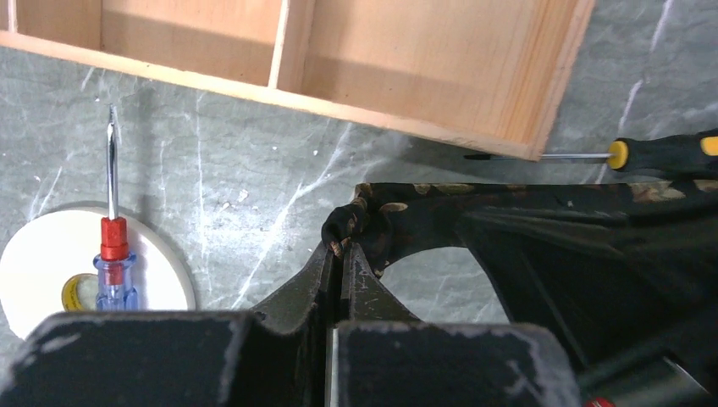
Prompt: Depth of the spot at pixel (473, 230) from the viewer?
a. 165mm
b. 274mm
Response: a

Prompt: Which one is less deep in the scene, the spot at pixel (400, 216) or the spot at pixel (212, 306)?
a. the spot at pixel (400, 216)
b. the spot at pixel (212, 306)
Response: a

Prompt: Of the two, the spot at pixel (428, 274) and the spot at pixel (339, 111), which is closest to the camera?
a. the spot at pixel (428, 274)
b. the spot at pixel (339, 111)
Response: b

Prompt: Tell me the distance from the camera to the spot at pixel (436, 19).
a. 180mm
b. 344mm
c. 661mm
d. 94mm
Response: a

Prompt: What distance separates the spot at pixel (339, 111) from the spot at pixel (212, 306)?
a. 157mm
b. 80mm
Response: a

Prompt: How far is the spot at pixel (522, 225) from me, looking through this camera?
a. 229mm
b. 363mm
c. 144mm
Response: c

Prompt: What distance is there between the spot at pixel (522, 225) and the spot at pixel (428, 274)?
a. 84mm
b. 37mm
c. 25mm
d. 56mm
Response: a

